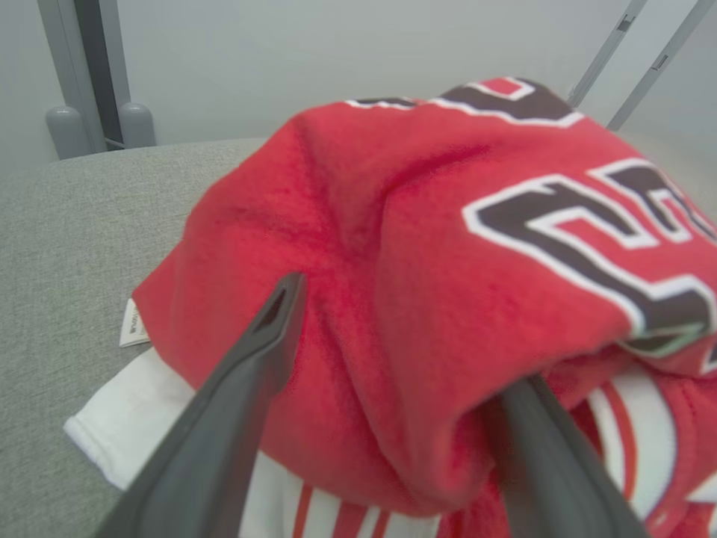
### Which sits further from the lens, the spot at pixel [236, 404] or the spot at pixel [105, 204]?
the spot at pixel [105, 204]

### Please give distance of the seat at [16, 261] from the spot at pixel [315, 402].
approximately 19.2 centimetres

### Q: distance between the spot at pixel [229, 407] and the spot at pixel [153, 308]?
approximately 9.3 centimetres

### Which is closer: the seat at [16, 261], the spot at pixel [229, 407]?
the spot at pixel [229, 407]

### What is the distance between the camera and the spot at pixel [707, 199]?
approximately 43.4 centimetres

